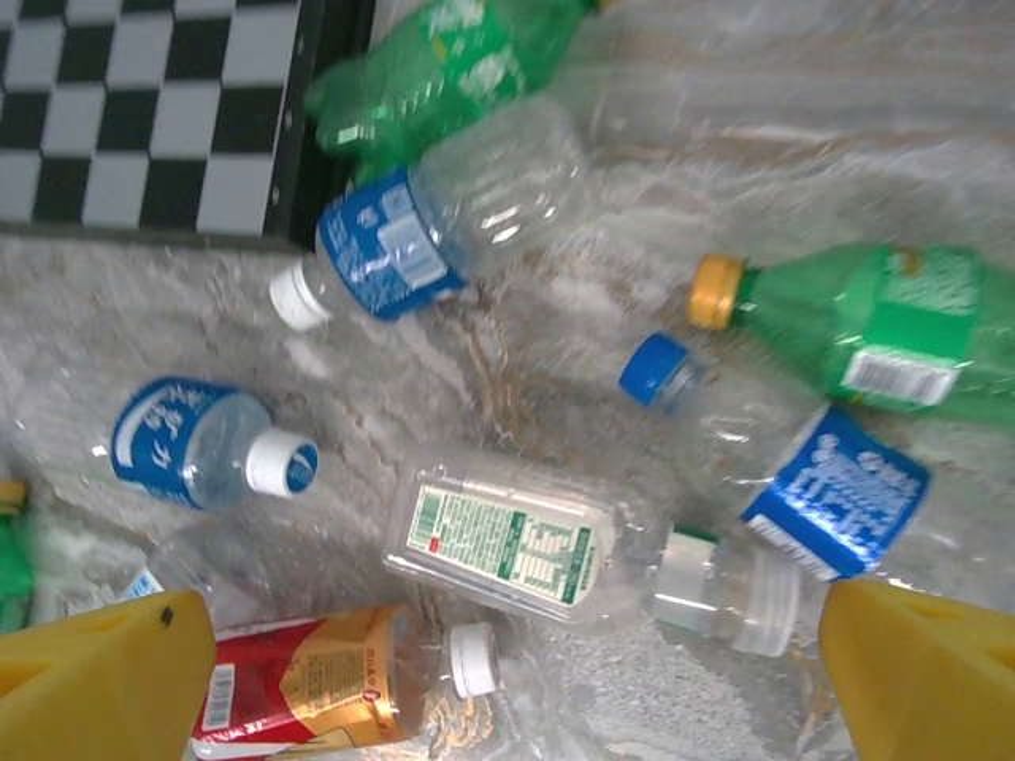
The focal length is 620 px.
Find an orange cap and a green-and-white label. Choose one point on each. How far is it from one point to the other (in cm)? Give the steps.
Orange cap: at (717, 281), depth ~ 24.4 cm
Green-and-white label: at (509, 546), depth ~ 24.0 cm
Gap across the image ~ 13.2 cm
Depth gap = 24.4 - 24.0 = 0.4 cm
Distance = sqrt(gap across the image**2 + depth gap**2) = sqrt(13.2**2 + 0.4**2) = 13.2 cm
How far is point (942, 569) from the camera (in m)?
0.252
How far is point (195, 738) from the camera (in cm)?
25.9
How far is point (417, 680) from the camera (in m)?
0.274
